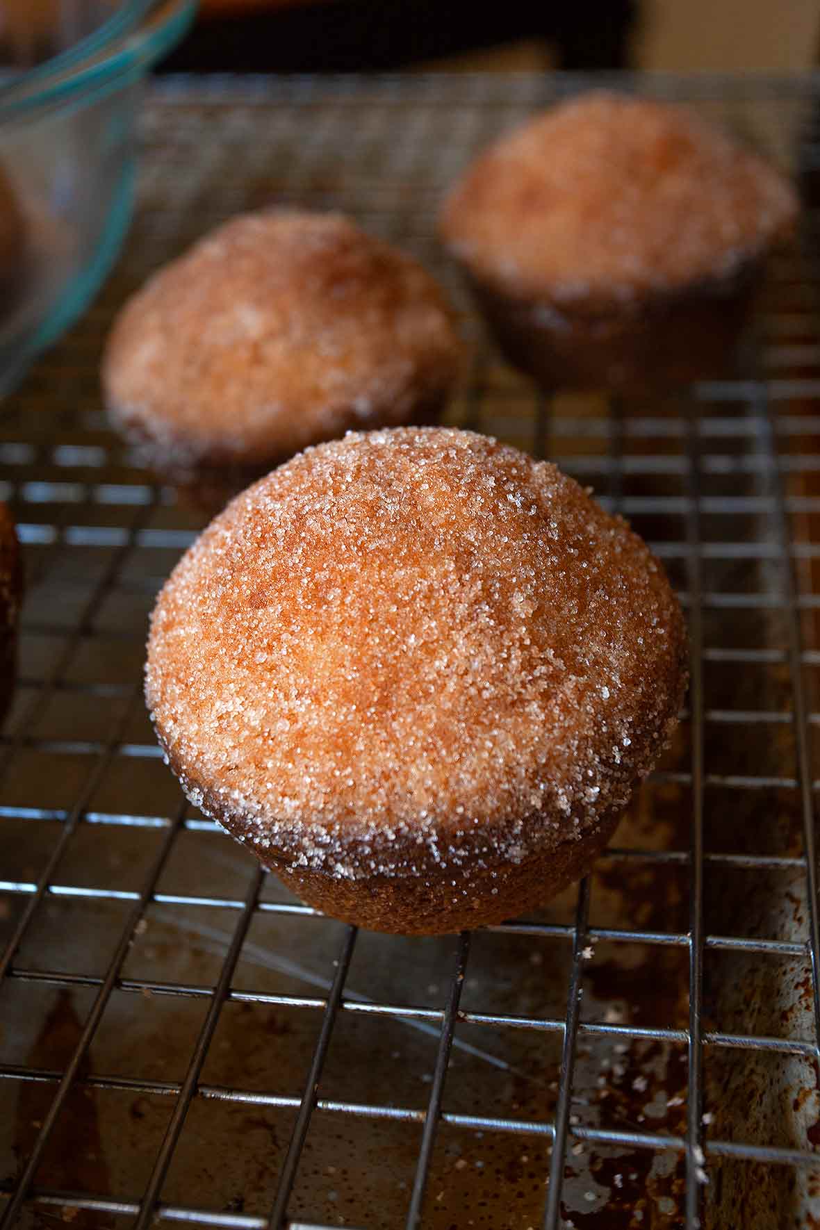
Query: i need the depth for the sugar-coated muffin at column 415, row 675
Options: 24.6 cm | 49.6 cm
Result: 24.6 cm
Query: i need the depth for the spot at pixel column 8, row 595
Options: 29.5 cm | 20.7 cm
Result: 29.5 cm
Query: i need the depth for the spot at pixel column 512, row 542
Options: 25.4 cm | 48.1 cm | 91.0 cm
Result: 25.4 cm
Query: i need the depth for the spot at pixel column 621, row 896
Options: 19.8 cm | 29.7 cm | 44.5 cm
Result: 29.7 cm
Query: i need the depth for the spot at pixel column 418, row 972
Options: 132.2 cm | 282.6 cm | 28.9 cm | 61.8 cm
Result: 28.9 cm
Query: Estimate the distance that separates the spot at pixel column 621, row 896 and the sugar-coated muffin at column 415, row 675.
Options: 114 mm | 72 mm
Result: 72 mm
